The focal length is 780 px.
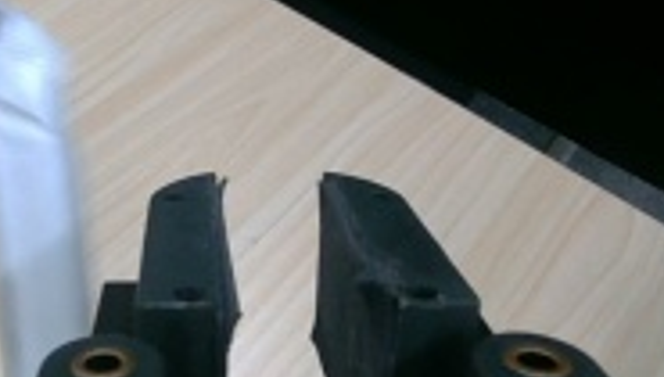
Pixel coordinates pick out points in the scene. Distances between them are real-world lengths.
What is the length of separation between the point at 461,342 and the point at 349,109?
346 mm

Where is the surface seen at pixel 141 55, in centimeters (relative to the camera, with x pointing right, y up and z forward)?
(-10.3, 7.2, 41.2)

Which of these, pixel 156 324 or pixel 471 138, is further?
pixel 471 138

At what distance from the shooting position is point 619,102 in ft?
2.402

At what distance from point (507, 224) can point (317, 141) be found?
0.101 m

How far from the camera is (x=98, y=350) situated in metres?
0.070

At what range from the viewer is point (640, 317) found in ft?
1.250

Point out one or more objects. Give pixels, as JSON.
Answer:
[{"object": "strip", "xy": [30, 170]}]

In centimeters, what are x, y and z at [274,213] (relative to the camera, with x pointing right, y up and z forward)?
(-2.8, -1.2, 36.3)

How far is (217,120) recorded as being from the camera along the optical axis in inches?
15.46

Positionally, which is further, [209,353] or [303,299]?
[303,299]

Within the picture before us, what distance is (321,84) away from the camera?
430 millimetres

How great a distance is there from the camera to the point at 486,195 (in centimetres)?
40.5

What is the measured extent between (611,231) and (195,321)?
36.9 cm

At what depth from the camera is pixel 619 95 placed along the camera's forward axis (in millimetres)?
728

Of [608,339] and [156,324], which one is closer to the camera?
[156,324]

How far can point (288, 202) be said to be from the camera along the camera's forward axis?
36.9 cm

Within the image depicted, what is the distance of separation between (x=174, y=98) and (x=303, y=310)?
13.5 cm
